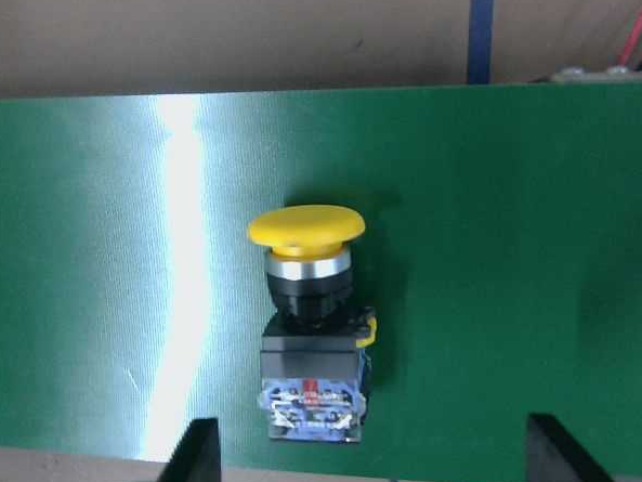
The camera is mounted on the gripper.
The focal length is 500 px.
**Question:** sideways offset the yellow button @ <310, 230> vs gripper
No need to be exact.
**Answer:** 2 cm left

